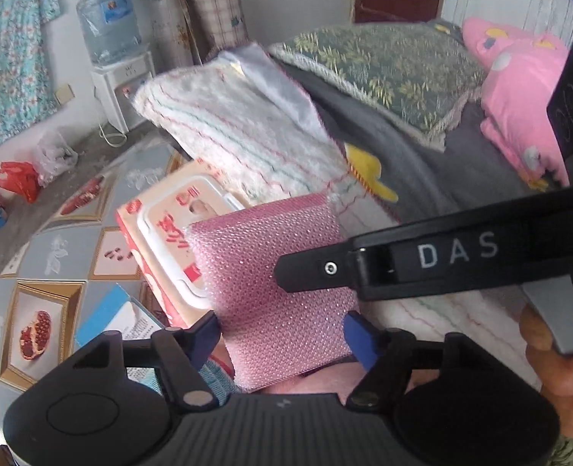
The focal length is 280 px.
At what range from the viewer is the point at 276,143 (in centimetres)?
22.9

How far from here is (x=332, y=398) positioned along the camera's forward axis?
60 millimetres

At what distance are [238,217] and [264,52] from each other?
0.314 metres

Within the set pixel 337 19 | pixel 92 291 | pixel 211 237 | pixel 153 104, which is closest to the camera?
pixel 211 237

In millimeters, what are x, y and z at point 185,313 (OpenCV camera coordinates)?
(-67, 53, 176)

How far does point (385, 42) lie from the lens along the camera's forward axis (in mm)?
366

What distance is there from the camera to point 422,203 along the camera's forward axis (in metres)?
0.217

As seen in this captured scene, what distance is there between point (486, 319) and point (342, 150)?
0.578ft

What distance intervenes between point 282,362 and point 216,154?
7.19 inches

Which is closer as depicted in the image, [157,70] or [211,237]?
[211,237]

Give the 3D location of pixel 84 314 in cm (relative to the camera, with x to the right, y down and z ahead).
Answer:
(-19.5, 7.5, 21.7)

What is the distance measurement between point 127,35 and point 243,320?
54.02 inches

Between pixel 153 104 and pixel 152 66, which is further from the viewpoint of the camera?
pixel 152 66

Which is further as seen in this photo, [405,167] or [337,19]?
[337,19]

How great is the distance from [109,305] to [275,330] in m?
0.161

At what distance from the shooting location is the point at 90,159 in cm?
110.6

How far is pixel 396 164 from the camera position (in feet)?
0.793

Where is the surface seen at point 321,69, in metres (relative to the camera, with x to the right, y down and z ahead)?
(0.047, -0.221, 0.340)

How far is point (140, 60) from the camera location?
3.272ft

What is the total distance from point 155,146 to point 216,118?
15.9cm

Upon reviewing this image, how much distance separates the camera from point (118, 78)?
0.981 m

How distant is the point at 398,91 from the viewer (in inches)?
12.30

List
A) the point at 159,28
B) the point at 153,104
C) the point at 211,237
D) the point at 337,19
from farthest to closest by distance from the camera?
the point at 337,19 → the point at 159,28 → the point at 153,104 → the point at 211,237
